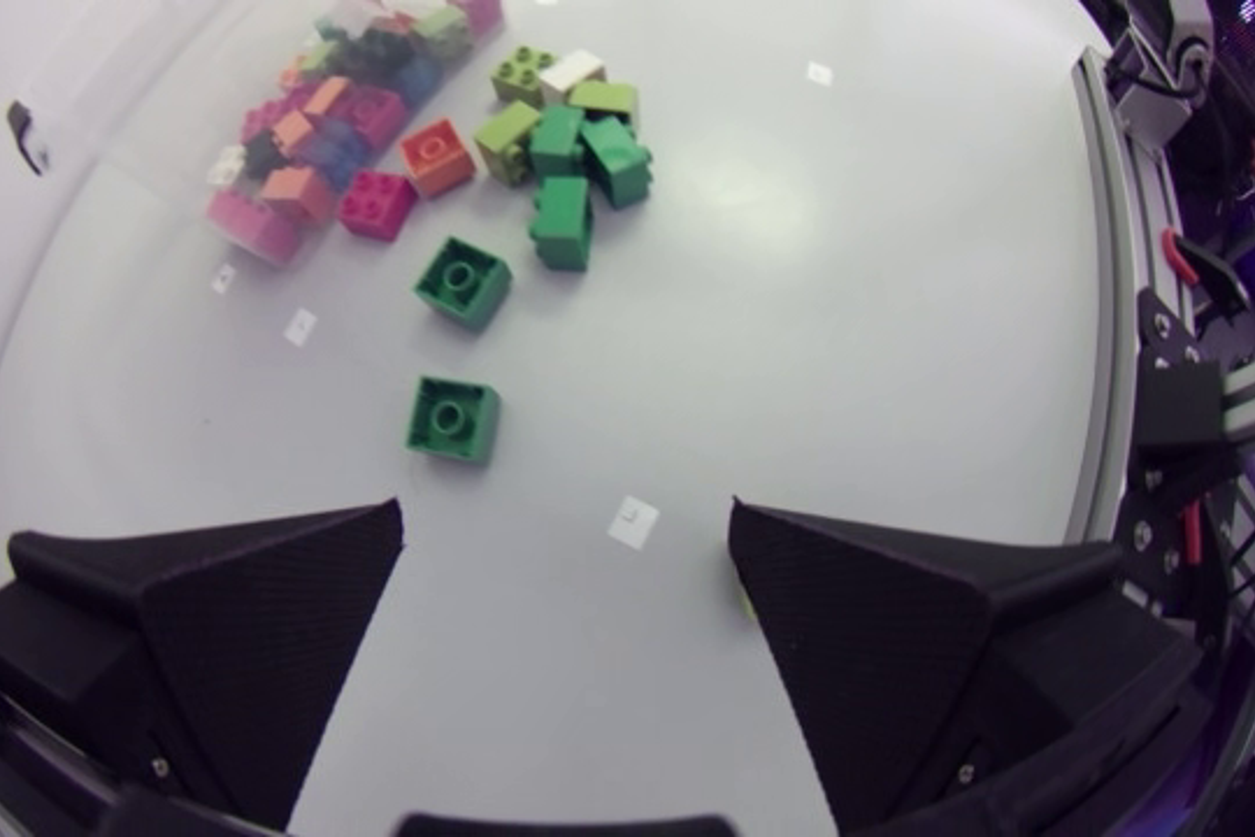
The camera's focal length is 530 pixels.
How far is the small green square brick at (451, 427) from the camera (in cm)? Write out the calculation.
True size ≈ 3.4 cm
Opposite edges: (446, 457), (461, 382)
Apparent size = √((461 − 446)² + (457 − 382)²) = 76 px
Depth = focal length × true size / apparent size = 530 × 3.4 / 76 = 23.7 cm
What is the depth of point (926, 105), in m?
0.243
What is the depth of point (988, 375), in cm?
19.9
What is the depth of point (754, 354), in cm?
22.1
